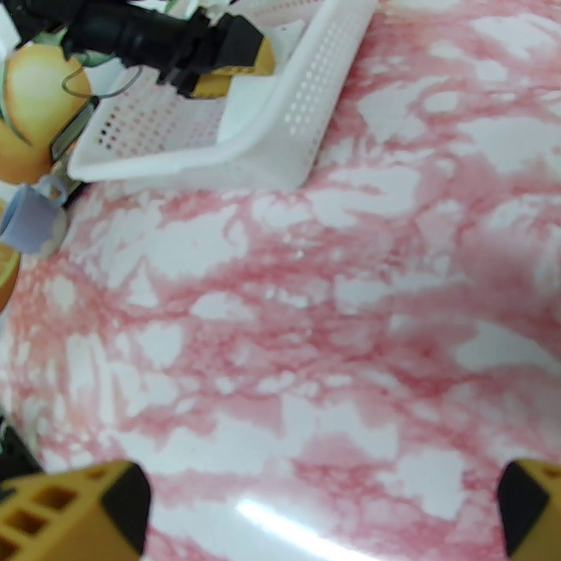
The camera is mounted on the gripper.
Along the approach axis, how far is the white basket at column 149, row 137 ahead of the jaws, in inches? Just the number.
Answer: 14.1
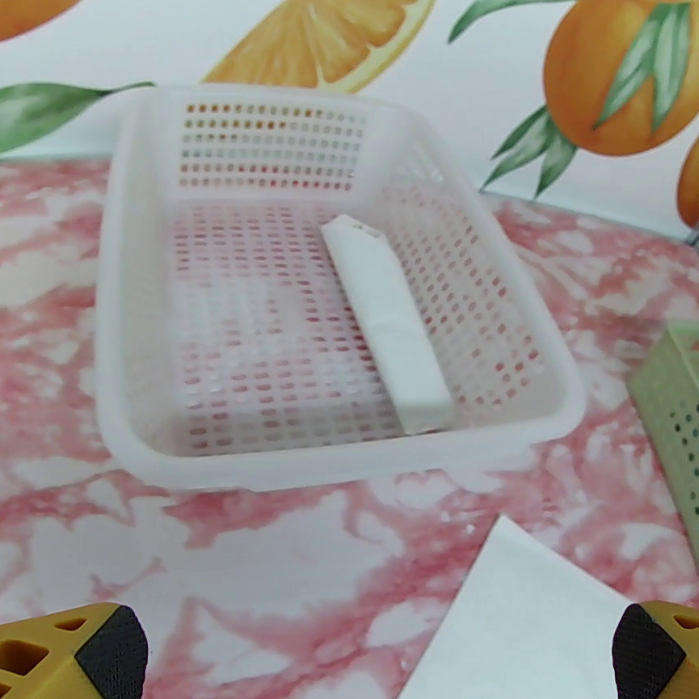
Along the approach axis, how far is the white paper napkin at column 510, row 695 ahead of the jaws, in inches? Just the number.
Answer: 3.9
